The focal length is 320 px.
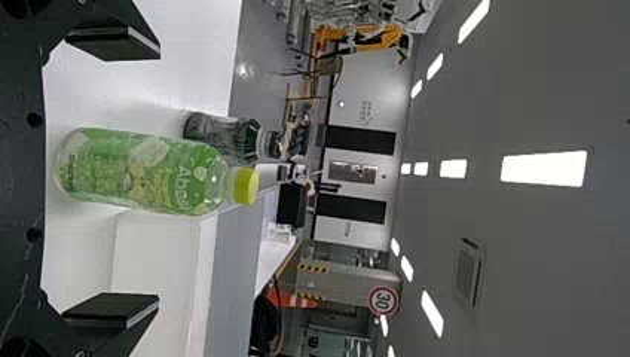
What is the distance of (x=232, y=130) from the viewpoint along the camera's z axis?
0.421 metres

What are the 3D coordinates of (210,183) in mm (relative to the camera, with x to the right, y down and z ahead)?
(-79, 5, 242)

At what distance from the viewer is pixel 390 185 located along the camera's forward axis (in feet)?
25.827

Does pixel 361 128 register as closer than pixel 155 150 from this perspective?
No

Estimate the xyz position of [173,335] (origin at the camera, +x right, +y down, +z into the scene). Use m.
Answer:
(-0.148, 0.165, 0.331)

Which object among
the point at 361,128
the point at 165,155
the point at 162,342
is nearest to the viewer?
the point at 165,155

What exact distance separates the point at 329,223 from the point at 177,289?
24.086ft

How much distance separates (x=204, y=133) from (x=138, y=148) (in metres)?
0.185

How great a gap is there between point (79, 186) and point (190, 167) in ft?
0.297

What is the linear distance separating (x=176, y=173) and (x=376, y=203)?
7782 millimetres

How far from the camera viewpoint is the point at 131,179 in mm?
236

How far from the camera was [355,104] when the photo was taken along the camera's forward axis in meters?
7.639

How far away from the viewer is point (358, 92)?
7.612m

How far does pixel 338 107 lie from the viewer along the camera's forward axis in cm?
758.9

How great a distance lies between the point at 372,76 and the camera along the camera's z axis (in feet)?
24.783

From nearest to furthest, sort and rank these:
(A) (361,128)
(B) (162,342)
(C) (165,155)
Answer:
(C) (165,155), (B) (162,342), (A) (361,128)

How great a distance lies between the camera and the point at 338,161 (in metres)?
7.531

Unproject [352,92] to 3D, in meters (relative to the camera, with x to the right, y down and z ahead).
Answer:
(0.879, -1.984, 7.605)

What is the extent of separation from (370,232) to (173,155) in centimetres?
793.3

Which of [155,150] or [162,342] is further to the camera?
[162,342]

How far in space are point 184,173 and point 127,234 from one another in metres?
0.144

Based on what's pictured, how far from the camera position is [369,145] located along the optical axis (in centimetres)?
766.3
